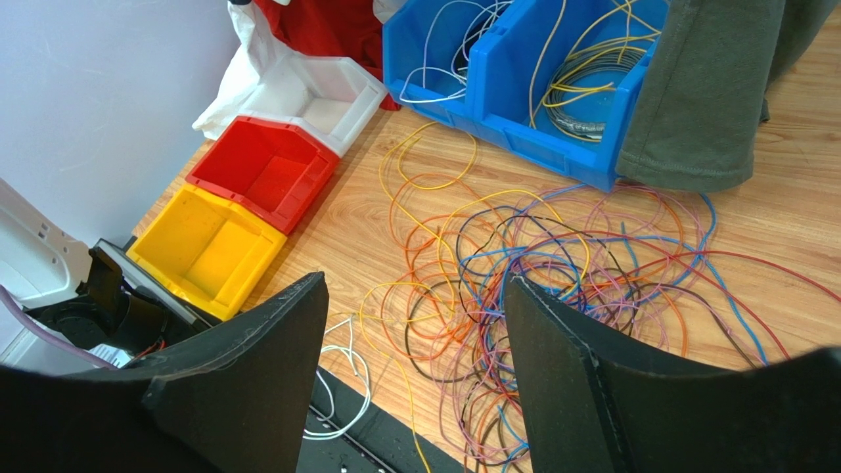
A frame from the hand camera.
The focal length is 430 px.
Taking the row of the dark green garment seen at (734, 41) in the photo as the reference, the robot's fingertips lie below it.
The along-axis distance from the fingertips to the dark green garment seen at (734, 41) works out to 6.0 in.
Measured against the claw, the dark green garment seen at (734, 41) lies right.
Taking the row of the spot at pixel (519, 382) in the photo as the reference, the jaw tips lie above it.
